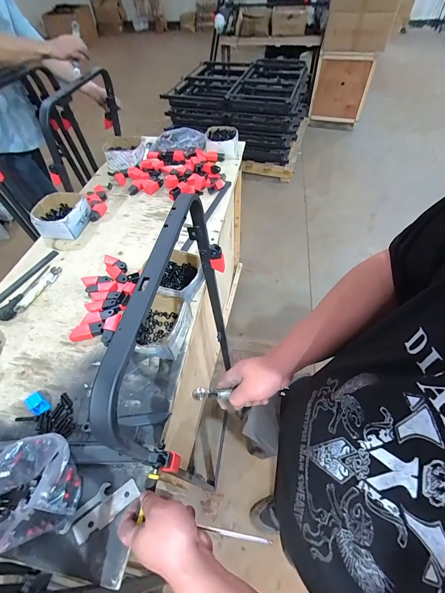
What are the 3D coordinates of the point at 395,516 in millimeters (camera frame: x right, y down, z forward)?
(135, 172, 218)

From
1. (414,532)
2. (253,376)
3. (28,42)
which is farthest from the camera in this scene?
(28,42)

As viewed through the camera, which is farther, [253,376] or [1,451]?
[1,451]

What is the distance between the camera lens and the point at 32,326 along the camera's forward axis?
2.552 feet

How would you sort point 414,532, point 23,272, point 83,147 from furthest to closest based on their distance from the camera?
1. point 83,147
2. point 23,272
3. point 414,532

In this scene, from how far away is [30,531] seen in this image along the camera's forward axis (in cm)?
48.2

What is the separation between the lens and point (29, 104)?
1.617 meters

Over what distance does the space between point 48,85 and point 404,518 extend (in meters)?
2.253

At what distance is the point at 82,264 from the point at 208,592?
892mm

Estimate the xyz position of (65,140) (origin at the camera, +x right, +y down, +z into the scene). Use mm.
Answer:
(-997, -990, 1780)

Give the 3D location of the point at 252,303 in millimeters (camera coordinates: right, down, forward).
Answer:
(192, 45, 1819)

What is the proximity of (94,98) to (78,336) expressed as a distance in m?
1.654

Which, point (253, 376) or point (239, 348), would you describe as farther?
point (239, 348)

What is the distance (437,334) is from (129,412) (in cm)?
59.2

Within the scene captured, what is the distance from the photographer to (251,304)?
5.944 ft

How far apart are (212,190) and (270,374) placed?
0.955 meters

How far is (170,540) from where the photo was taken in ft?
1.077

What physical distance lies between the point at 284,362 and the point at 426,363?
22.9 centimetres

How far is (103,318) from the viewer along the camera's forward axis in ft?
2.484

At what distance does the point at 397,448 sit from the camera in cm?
23.3

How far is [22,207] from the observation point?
136.4 centimetres

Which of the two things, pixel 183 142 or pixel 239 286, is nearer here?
pixel 183 142

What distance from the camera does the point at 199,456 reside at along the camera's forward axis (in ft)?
4.092
